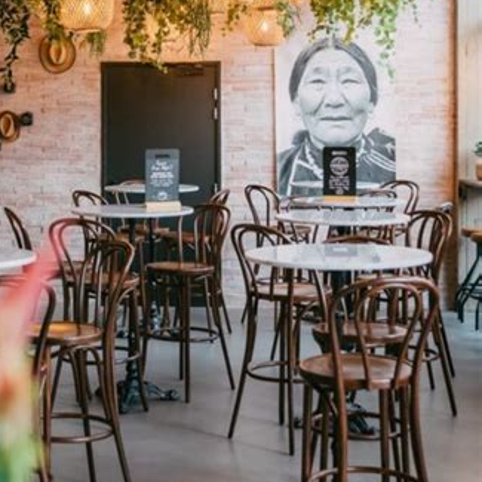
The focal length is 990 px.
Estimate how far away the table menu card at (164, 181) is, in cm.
639.5
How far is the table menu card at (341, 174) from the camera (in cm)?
685.9
